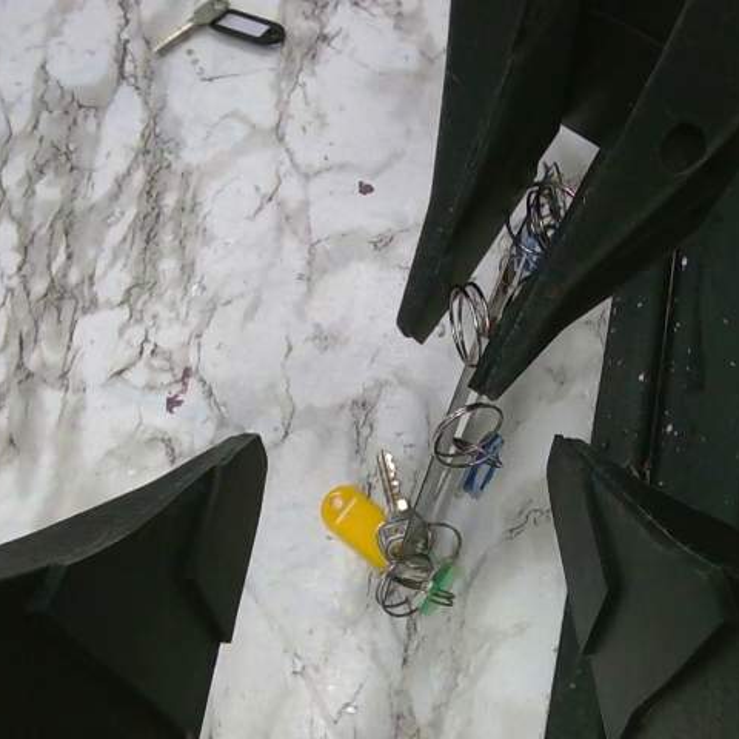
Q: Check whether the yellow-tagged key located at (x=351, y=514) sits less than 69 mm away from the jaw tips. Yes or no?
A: no
